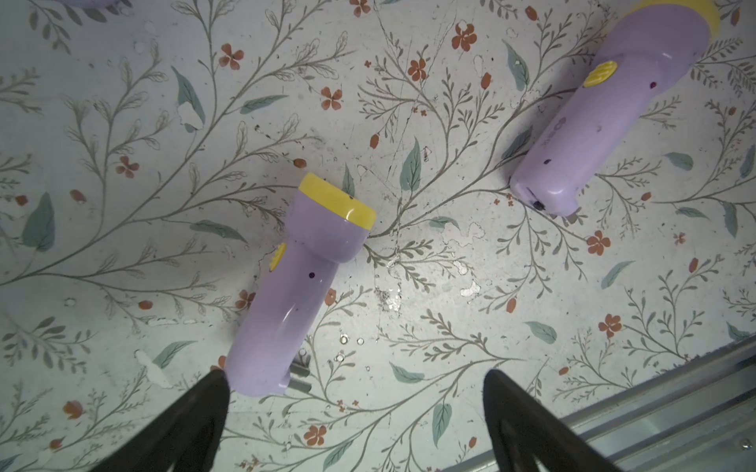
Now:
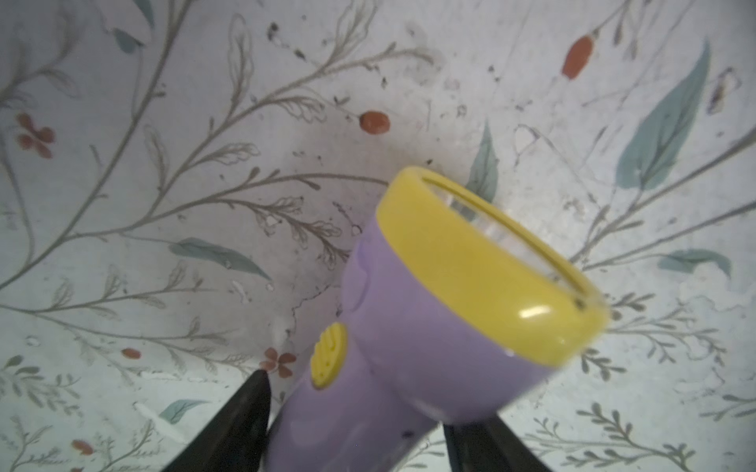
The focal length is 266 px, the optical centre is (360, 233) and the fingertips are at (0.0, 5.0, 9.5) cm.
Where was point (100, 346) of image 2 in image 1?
[124, 301]
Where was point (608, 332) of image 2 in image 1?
[419, 262]
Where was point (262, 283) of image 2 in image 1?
[242, 245]
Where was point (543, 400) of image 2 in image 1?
[401, 310]
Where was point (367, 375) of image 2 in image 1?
[298, 249]
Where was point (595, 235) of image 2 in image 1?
[400, 211]
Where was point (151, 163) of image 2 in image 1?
[189, 180]
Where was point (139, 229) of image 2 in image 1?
[174, 216]
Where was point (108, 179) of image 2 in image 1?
[162, 188]
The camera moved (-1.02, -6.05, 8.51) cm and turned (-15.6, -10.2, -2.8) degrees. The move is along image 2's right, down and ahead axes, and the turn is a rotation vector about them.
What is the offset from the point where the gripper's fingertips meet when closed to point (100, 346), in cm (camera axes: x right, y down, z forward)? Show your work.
Match in image 1: (124, 301)
Lens distortion: small
With the camera's turn undone = (124, 301) rotated by (15.6, 10.2, 2.8) degrees = (201, 215)
Parallax in y = 215 − 346 = -131 px
Pixels from centre = 215 − 233 = -18 px
Depth = (focal length × move down − pixels from centre × move ahead) ÷ parallax = (266 × (-6.05) − (-18) × 8.51) ÷ (-131) = (-1609.3 − (-153.18)) ÷ (-131) = -1456.12 ÷ (-131) = 11.1 cm
Right of the camera ≈ -10.9 cm
Down from the camera ≈ 4.4 cm
Offset = (right, down, depth) − fingertips = (-10.9, 4.4, 11.1) − (0.0, 5.0, 9.5) = (-10.9, -0.6, 1.6) cm
Between the fingers? no
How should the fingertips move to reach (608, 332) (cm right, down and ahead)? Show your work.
Match in image 1: (419, 262)
Lens distortion: small
With the camera's turn undone = (419, 262) rotated by (15.6, 10.2, 2.8) degrees = (472, 193)
Parallax in y = 193 − 332 = -139 px
Pixels from centre = 193 − 233 = -40 px
Depth = (focal length × move down − pixels from centre × move ahead) ÷ parallax = (266 × (-6.05) − (-40) × 8.51) ÷ (-139) = (-1609.3 − (-340.4)) ÷ (-139) = -1268.9 ÷ (-139) = 9.1 cm
Right of the camera ≈ 8.6 cm
Down from the camera ≈ 3.2 cm
Offset = (right, down, depth) − fingertips = (8.6, 3.2, 9.1) − (0.0, 5.0, 9.5) = (8.6, -1.8, -0.4) cm
Between the fingers? no
